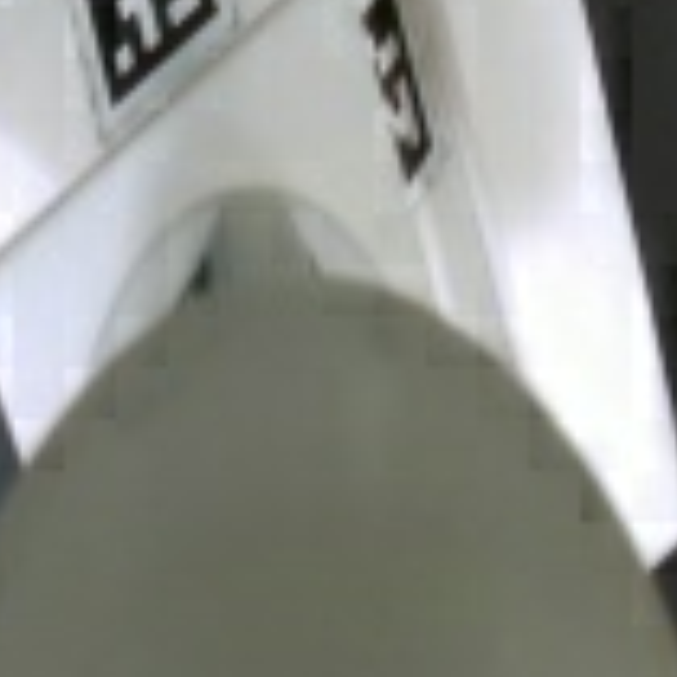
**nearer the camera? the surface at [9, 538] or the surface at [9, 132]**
That's the surface at [9, 538].

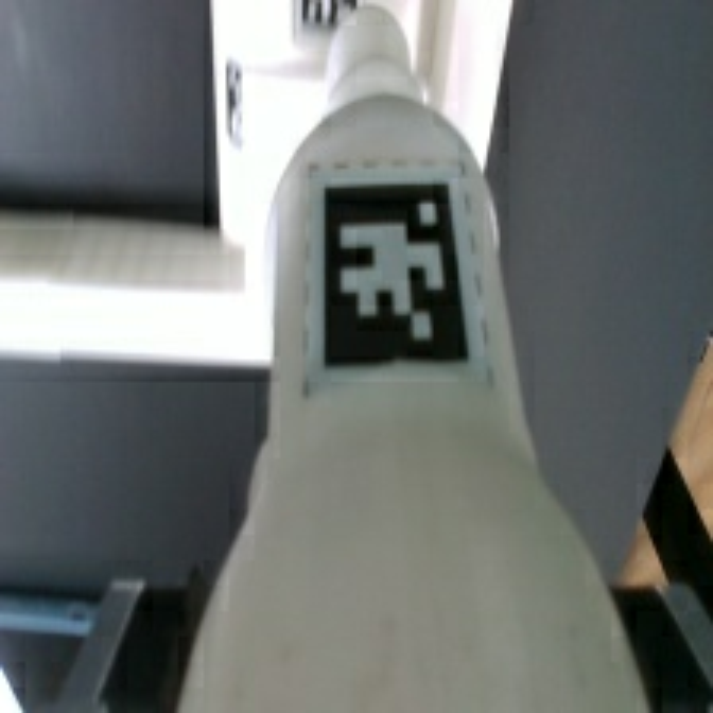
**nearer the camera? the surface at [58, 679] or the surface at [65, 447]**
That's the surface at [65, 447].

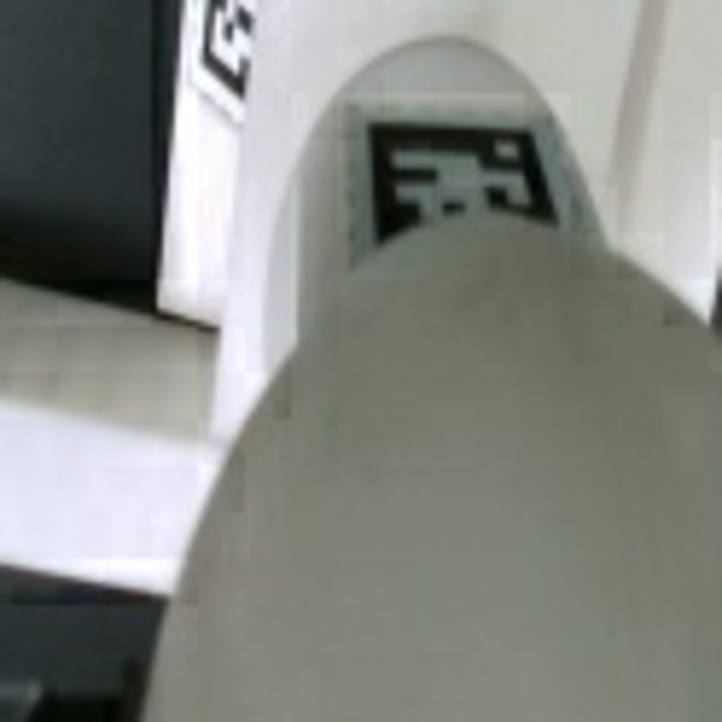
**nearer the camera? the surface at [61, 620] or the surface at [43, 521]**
That's the surface at [43, 521].

